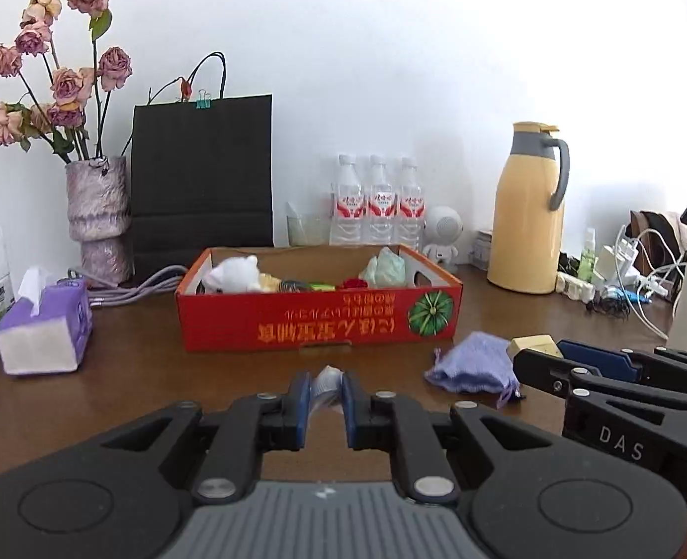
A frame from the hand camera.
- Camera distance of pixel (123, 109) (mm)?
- Approx. 587 millimeters
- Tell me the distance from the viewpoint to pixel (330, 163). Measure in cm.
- Approx. 70.5 centimeters
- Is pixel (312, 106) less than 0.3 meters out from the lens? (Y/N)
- N
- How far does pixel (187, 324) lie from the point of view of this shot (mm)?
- Approx. 371 millimeters
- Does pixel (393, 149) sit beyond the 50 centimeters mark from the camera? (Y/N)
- Y
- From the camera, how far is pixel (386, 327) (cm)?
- Approx. 41.7 centimeters
